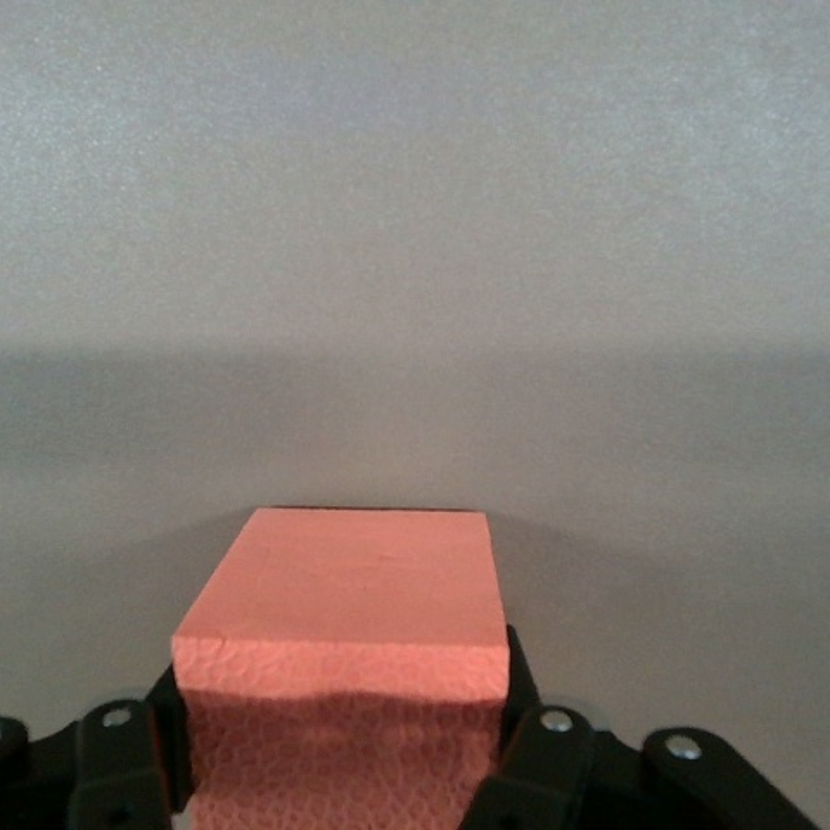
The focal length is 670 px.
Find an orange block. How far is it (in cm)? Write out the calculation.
Pixel: (343, 656)
Opposite edges: (175, 669), (507, 669)
Apparent size = 507 - 175 = 332 px
Physical size ≈ 5.9 cm
Depth = focal length × physical size / apparent size = 670 × 5.9 / 332 = 11.9 cm
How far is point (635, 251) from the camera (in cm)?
15.8
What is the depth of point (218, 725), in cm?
12.1
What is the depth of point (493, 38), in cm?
14.8
